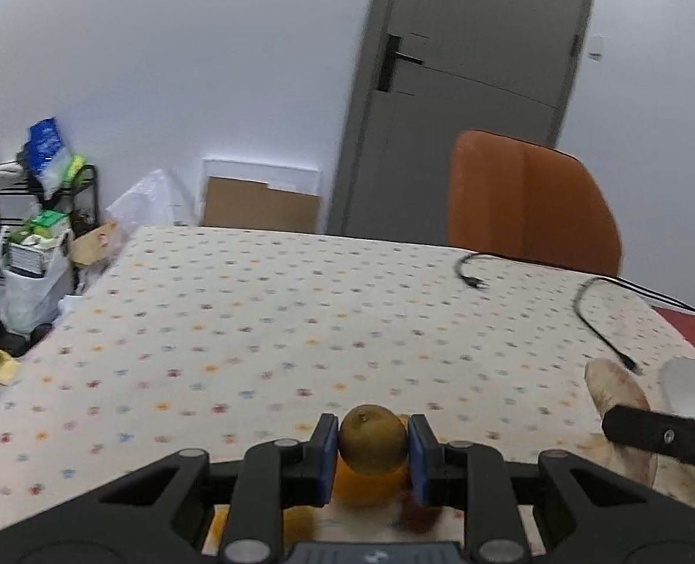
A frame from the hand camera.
### Determine the distance from the surface at [328, 175] to the small brown fruit at [373, 438]. Use centimeters. Round it. Say it as you would aloud.
One hundred sixty centimetres

### I'd like to know the distance between the surface at [194, 103] and the surface at [639, 205]. Use centimeters. Round it. Say it as you would aloud.
One hundred fifty-eight centimetres

### How far away from the viewer does the small brown fruit at [373, 438] sit, in centimeters? Round it. Say it as you would aloud.
Thirteen centimetres

### camera to the surface at [194, 103] distance pls
Use centimeters. Round it. Say it as you would aloud.
One hundred forty-seven centimetres

### Please tell me the depth of the surface at [109, 88] as seen from the camera. Use centimeters. Round it. Say it as you would aloud.
One hundred thirty-nine centimetres

### checking depth order, the surface at [639, 205] or the surface at [328, 175] nearer the camera?
The surface at [639, 205]

